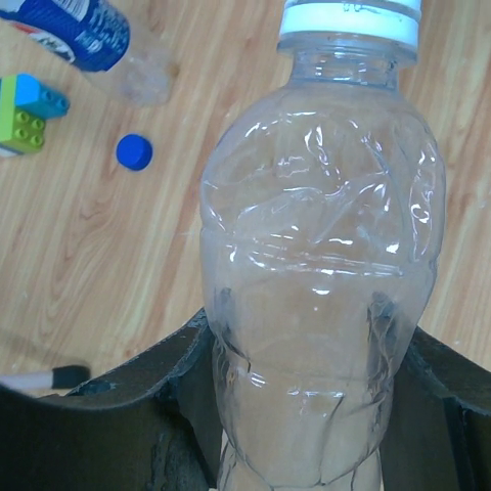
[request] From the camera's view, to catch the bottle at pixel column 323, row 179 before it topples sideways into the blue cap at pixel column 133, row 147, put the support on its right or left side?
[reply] left
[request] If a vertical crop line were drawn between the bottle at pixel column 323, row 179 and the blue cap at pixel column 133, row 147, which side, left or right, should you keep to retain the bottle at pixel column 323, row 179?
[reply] right
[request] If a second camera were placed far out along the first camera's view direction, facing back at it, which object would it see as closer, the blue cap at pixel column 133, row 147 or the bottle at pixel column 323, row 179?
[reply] the blue cap
